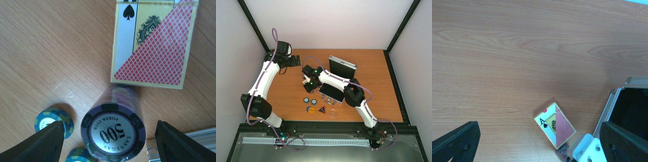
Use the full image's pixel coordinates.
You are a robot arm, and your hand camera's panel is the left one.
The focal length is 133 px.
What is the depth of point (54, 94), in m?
0.159
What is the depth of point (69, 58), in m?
0.148
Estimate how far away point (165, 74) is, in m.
0.114
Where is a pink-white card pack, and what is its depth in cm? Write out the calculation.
Pixel: (153, 44)
Endpoints: (113, 38), (190, 44)
Apparent size = sqrt((190 - 113)^2 + (44 - 38)^2) = 77 px
Actual size ≈ 6.4 cm
Distance = focal length * actual size / apparent size = 133 * 6.4 / 77 = 11.1 cm
